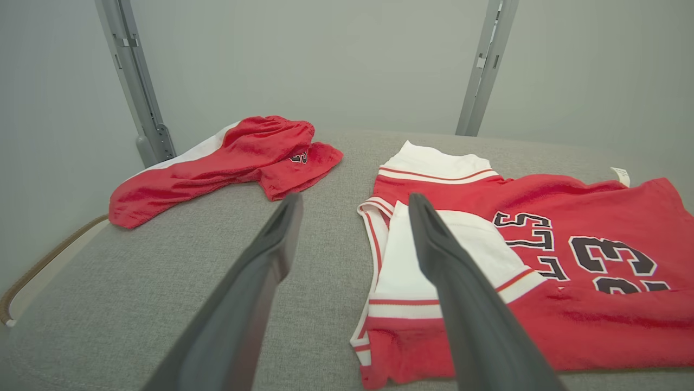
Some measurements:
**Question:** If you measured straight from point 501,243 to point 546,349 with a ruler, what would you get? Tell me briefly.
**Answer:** About 9.0 cm.

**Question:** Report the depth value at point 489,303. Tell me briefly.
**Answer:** I'd say 6.2 cm.

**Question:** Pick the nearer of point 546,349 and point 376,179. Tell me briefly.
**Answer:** It looks like point 546,349 is nearer.

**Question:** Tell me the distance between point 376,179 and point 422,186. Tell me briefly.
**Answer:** ~5.9 cm

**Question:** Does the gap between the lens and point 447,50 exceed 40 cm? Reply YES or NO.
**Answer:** YES.

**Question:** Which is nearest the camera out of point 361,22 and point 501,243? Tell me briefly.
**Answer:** Point 501,243, by the look of it.

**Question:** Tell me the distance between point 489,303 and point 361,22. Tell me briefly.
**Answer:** Estimated: 79.5 cm.

